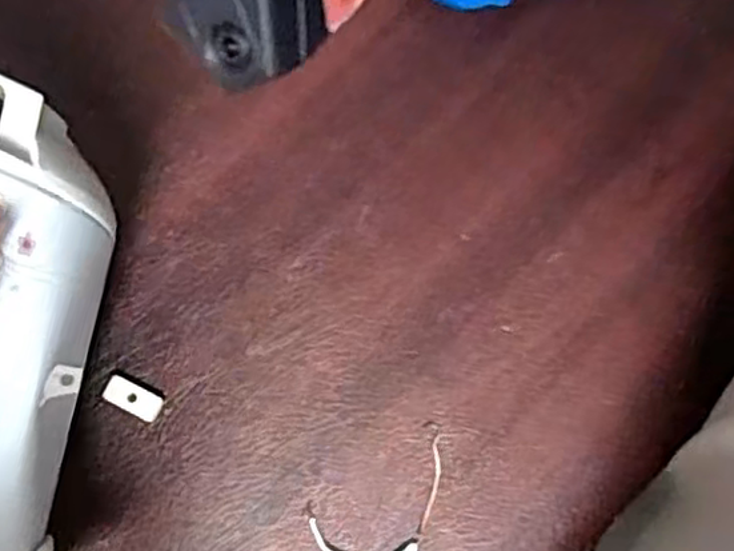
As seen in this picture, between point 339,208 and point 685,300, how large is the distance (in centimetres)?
16.6

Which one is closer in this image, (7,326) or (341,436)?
(7,326)

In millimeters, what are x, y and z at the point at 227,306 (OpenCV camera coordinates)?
(-65, 14, 391)

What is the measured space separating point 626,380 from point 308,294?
0.494ft

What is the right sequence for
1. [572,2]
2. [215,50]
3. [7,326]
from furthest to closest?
[572,2] > [7,326] > [215,50]

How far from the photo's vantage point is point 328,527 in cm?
37.4

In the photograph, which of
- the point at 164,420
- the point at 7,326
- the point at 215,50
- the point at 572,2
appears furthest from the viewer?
the point at 572,2

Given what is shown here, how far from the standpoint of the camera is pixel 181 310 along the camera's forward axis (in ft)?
1.279

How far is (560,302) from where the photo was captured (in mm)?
394

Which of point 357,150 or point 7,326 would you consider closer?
point 7,326

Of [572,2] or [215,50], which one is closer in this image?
[215,50]

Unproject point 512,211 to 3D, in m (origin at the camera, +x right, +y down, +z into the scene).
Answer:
(0.069, -0.030, 0.405)

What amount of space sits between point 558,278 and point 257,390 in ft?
0.487

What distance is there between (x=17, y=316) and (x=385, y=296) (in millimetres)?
184

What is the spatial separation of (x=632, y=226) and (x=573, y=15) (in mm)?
109

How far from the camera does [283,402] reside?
1.261ft

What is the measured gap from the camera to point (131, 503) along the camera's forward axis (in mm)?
377

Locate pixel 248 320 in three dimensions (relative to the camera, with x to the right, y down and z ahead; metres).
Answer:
(-0.055, 0.021, 0.390)

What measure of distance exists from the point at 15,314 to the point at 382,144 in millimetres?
210

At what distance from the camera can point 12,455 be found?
0.255 m

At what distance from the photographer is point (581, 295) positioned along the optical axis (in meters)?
0.395

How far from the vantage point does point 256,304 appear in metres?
0.392

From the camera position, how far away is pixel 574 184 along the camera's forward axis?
1.348ft
